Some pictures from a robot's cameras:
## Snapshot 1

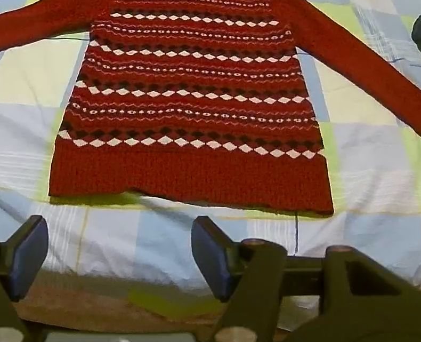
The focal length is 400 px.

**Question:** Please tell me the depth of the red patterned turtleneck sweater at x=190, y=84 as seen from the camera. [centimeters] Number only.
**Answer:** 62.9

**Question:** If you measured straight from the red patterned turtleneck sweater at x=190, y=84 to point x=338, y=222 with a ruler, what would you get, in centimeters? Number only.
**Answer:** 30.7

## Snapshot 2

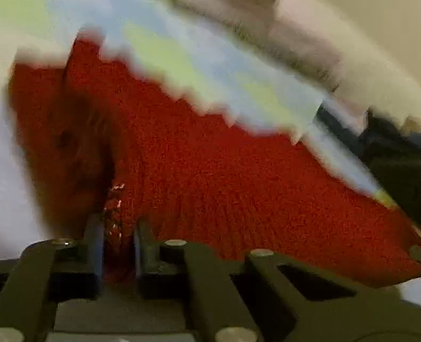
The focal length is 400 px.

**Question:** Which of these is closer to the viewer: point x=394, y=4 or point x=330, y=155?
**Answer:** point x=330, y=155

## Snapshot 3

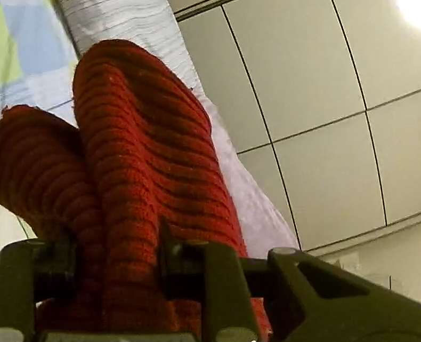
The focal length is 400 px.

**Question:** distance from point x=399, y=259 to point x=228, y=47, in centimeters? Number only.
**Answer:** 171.0

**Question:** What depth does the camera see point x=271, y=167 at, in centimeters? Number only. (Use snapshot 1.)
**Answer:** 56.2

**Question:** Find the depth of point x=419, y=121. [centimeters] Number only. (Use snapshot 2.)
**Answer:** 123.3

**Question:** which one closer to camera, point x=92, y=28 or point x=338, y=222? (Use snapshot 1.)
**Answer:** point x=338, y=222

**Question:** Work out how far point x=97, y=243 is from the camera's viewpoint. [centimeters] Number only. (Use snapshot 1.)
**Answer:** 48.0

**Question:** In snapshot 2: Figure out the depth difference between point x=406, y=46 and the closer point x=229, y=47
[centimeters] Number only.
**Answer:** 51.7

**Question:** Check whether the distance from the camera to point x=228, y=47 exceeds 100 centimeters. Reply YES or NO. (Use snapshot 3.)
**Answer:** YES

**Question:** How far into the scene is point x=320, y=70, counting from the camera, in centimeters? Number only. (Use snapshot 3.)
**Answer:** 216.7

